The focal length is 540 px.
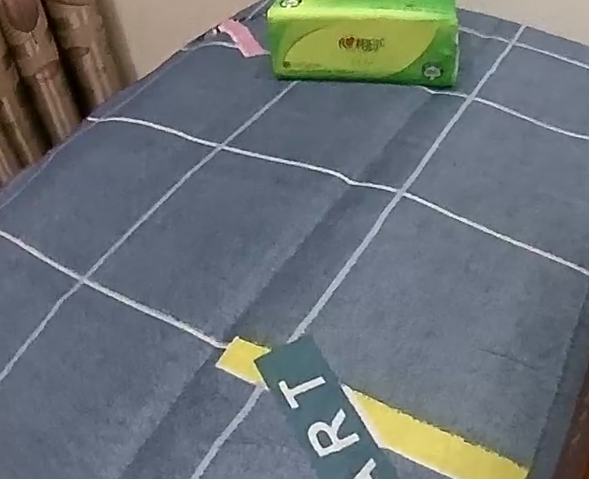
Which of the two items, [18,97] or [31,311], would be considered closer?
[31,311]

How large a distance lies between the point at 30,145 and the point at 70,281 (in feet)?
1.921

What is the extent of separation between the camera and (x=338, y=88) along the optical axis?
15.29 inches

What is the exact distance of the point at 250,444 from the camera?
0.201m

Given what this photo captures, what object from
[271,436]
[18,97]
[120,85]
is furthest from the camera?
[120,85]

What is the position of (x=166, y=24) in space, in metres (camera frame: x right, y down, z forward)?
(-0.187, -0.324, 0.743)

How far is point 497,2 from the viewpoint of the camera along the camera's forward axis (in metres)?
0.475

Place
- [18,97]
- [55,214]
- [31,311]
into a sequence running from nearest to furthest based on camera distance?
[31,311] → [55,214] → [18,97]

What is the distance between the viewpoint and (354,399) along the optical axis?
0.693ft

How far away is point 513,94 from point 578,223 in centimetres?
13.9

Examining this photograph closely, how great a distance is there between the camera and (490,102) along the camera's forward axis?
0.364 m

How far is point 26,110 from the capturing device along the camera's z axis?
0.742m

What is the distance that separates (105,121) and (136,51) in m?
0.489

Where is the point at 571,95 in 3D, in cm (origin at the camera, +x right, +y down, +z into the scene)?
(21.0, -12.3, 37.6)

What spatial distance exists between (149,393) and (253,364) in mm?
48

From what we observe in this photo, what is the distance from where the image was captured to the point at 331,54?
38.0 centimetres

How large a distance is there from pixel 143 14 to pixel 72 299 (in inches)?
24.65

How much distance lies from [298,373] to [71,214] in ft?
0.610

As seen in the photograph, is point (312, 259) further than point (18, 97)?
No

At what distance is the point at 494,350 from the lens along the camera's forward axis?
222 mm

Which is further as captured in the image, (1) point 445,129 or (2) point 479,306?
(1) point 445,129

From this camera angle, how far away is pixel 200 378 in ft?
0.738

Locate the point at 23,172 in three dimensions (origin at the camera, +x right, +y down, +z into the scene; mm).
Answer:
(-197, -58, 363)
